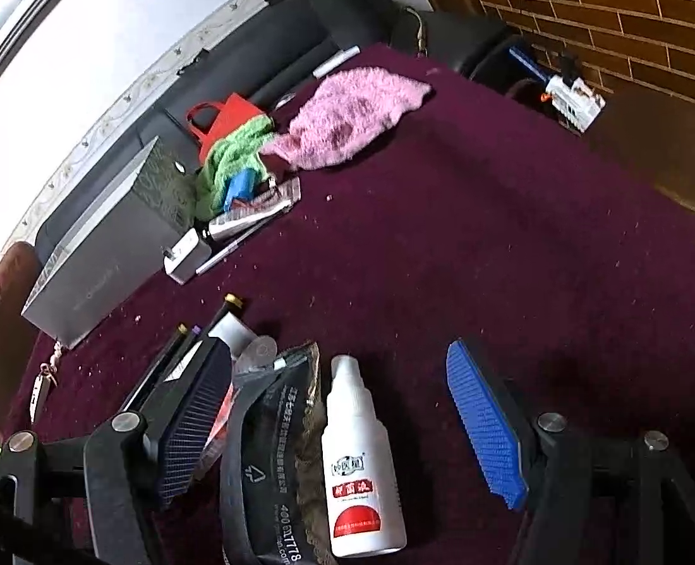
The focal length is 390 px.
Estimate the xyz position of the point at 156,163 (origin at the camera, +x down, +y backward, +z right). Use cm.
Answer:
(-14.6, -43.1, -24.0)

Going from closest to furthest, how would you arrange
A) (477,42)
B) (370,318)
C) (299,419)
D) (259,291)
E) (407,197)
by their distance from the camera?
(299,419), (370,318), (407,197), (259,291), (477,42)

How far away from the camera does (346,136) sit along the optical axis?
317 mm

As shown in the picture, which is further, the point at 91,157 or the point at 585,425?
the point at 91,157

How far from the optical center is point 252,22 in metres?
1.170

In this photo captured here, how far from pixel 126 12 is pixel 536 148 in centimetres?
162.4

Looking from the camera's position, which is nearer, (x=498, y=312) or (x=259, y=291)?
(x=498, y=312)

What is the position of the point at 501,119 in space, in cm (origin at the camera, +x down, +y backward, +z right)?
(-11.4, -24.5, 11.1)

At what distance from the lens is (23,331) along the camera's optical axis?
125.7 centimetres

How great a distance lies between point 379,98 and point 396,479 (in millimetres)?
302

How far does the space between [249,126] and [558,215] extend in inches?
17.44

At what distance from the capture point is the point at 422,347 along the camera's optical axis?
191 millimetres

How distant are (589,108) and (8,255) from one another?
7.584ft

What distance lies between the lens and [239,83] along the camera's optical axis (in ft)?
3.953

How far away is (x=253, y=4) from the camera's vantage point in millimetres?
1210

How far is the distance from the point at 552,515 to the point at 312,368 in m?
0.141

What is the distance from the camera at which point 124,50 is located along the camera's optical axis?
116.7 cm

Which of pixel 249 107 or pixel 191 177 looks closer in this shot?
pixel 191 177

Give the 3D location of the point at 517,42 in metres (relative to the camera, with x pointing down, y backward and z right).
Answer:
(-0.605, -0.792, 0.445)

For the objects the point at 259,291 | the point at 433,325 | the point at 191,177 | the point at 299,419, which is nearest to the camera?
the point at 299,419

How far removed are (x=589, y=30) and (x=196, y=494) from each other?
935 millimetres

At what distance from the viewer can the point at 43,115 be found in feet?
3.910

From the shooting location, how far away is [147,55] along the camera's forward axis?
1.213m
